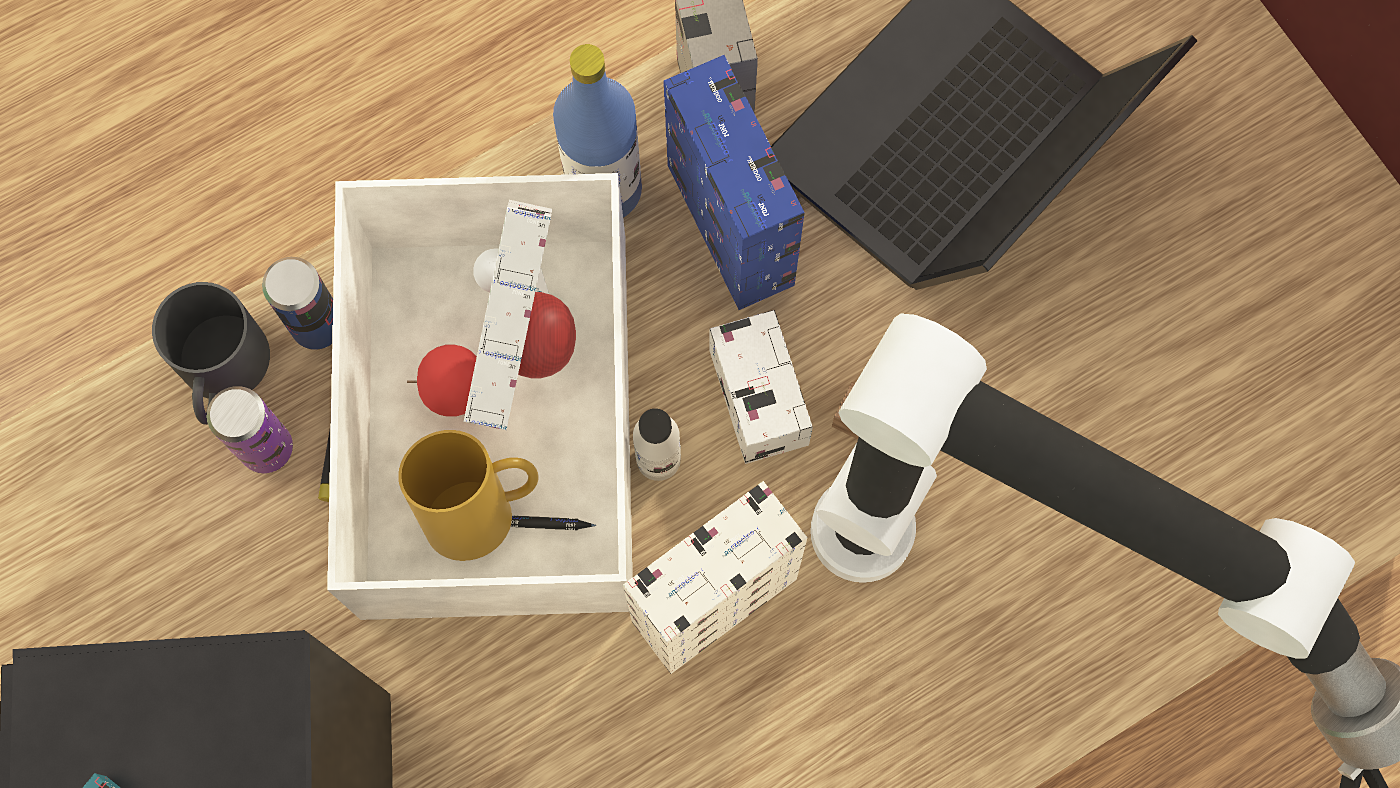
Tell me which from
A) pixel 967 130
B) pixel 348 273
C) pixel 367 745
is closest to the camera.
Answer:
pixel 367 745

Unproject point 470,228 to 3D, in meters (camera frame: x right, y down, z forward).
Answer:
(-0.225, -0.162, 1.911)

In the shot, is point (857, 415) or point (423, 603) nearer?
point (857, 415)

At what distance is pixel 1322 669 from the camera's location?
1.528 m

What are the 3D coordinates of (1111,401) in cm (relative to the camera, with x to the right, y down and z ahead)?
(40.4, 0.7, 191.7)

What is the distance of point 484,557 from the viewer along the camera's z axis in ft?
6.152

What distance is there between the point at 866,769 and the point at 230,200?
1.280m

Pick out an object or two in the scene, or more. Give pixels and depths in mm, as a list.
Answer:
- marker (549, 523): 1872 mm
- box (716, 577): 1659 mm

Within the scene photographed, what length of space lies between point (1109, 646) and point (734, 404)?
0.424m

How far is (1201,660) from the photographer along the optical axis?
185.0cm

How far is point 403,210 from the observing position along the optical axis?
6.097ft

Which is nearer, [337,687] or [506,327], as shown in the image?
[337,687]

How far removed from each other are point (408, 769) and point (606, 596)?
0.256 meters

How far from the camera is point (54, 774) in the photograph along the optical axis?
4.726 ft

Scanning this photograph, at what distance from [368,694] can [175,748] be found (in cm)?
28.9

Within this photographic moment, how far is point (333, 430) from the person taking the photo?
1.736 metres

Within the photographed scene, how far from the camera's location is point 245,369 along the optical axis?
187.2cm

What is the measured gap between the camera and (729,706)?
1840 millimetres
